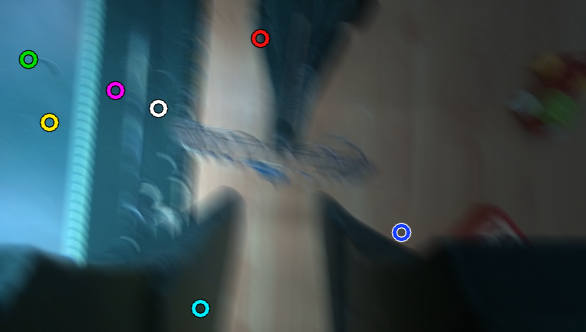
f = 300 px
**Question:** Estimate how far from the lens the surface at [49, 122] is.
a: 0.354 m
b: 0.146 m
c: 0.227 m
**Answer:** a

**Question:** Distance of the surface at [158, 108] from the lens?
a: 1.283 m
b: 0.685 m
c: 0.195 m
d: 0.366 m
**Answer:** d

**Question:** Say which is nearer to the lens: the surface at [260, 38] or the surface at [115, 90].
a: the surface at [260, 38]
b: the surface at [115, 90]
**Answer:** a

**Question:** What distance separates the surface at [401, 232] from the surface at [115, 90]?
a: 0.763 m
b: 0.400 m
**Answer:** b

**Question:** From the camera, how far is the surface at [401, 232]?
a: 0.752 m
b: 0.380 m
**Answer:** b

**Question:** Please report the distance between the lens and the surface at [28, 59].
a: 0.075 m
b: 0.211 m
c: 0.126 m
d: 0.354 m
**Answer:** d

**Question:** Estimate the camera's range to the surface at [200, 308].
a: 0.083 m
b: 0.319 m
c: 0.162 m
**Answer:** a

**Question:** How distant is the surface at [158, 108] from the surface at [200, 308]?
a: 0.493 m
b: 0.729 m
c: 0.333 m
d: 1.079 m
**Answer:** c

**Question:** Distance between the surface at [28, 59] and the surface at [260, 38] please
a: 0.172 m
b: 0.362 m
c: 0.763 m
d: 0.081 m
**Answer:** b

